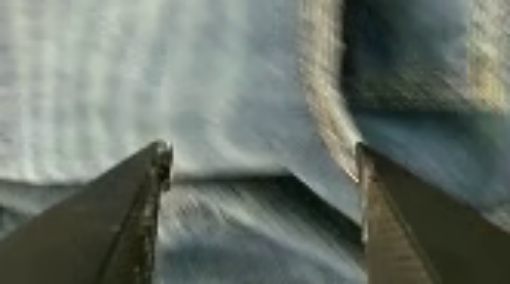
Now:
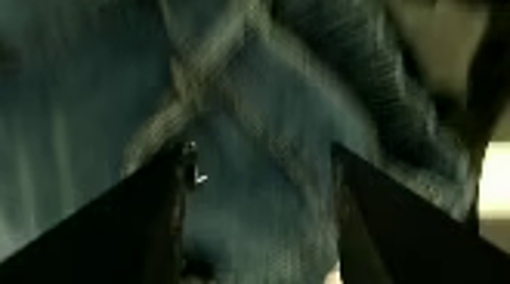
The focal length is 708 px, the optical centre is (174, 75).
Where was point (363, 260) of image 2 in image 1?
on the gripper
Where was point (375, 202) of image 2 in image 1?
on the gripper
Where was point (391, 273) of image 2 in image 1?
on the gripper
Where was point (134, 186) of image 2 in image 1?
on the gripper
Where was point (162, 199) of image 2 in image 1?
on the gripper
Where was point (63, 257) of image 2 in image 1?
on the gripper
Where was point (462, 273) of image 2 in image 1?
on the gripper
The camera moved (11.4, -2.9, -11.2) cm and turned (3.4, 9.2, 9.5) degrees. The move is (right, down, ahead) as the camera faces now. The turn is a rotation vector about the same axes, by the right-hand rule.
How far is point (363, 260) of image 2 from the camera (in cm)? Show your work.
In image 1: it moves with the camera, so can't triangulate
Depth by eye: about 13.3 cm
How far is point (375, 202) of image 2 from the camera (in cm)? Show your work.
In image 1: it moves with the camera, so can't triangulate
Depth by eye: about 12.9 cm
